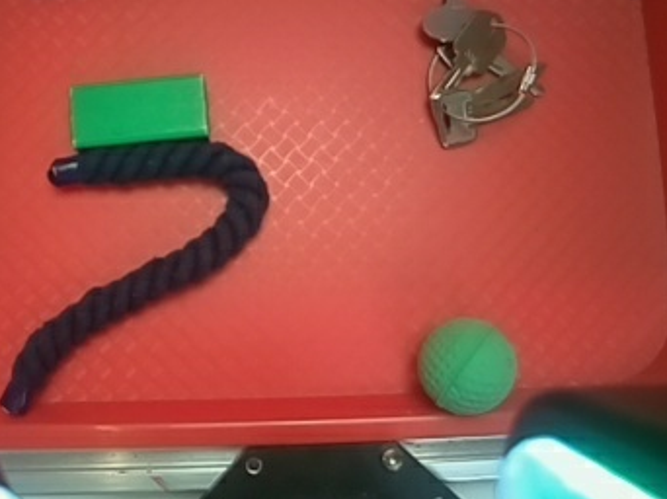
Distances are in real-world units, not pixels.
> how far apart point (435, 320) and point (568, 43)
roughly 0.149 metres
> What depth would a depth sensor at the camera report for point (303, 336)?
roughly 0.285 metres
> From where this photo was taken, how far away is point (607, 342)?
roughly 0.300 metres
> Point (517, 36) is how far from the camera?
roughly 0.313 metres
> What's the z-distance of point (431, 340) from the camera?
roughly 0.280 metres
